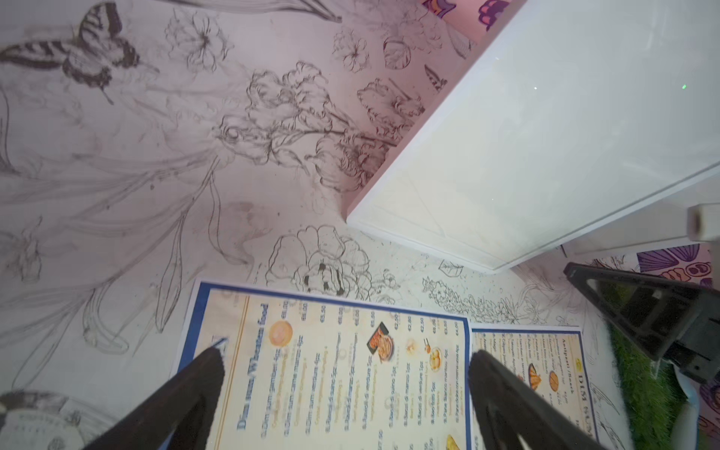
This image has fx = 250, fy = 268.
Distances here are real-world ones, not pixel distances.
Prompt: Distance, pixel (x=299, y=386) to pixel (x=497, y=371)?
Response: around 18.0 cm

Prompt: How far back from the lens is pixel (x=277, y=194)?
Response: around 24.4 cm

Prompt: From where this photo was taken, how far away is pixel (x=299, y=386)?
Response: around 21.4 cm

Prompt: Say the depth of pixel (x=159, y=158).
Response: around 20.8 cm

Prompt: What's the depth to pixel (x=552, y=269)?
Response: around 41.6 cm

